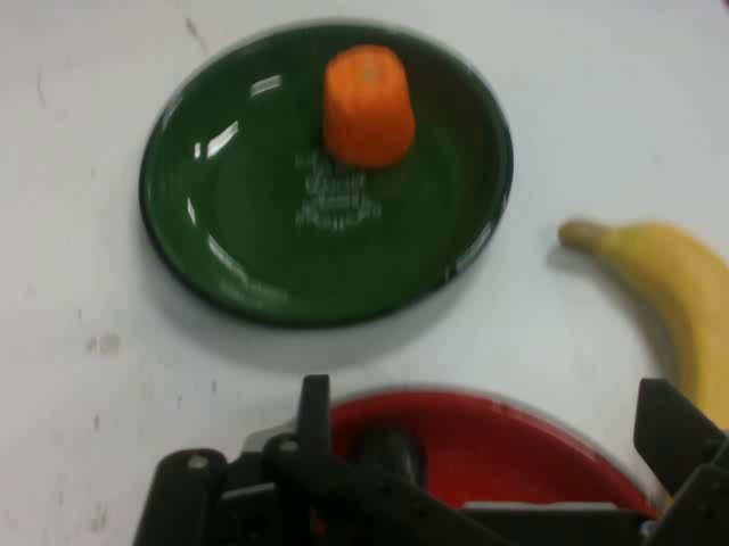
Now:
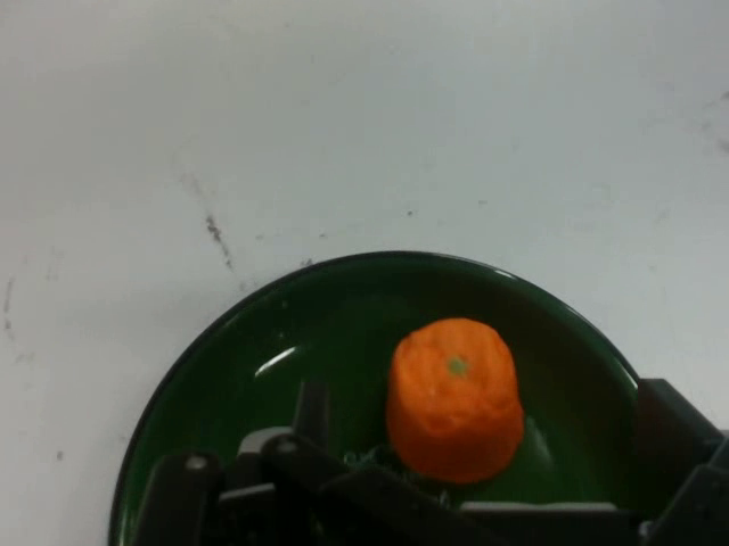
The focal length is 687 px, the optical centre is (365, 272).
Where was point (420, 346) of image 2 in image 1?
[343, 66]
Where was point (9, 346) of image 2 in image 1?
[42, 106]
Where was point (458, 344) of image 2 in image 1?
[368, 62]
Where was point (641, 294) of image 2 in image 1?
[501, 57]
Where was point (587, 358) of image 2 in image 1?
[455, 78]
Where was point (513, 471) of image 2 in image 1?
[408, 159]
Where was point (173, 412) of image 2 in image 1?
[173, 123]
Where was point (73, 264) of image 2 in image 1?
[85, 53]
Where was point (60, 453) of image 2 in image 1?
[89, 168]
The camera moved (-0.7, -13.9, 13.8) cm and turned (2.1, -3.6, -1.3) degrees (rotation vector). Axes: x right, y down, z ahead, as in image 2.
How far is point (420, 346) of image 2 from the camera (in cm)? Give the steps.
In image 1: (343, 66)
Lens distortion: small
Corrected for the turn = (343, 66) rotated by (-2.1, 3.6, 1.3) degrees = (391, 93)
Disparity in y = 93 - 346 = -253 px
Pixels from centre = 93 - 272 = -179 px
Depth = (focal length · move down - pixels from centre · move ahead) / disparity = (687 · (-13.9) - (-179) · 13.8) / (-253) = (-9549.3 - (-2470.2)) / (-253) = -7079.1 / (-253) = 28.0 cm
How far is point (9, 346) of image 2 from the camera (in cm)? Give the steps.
In image 1: (42, 106)
Lens distortion: small
Corrected for the turn = (42, 106) rotated by (-2.1, 3.6, 1.3) degrees = (99, 130)
Disparity in y = 130 - 346 = -216 px
Pixels from centre = 130 - 272 = -142 px
Depth = (focal length · move down - pixels from centre · move ahead) / disparity = (687 · (-13.9) - (-142) · 13.8) / (-216) = (-9549.3 - (-1959.6)) / (-216) = -7589.7 / (-216) = 35.1 cm
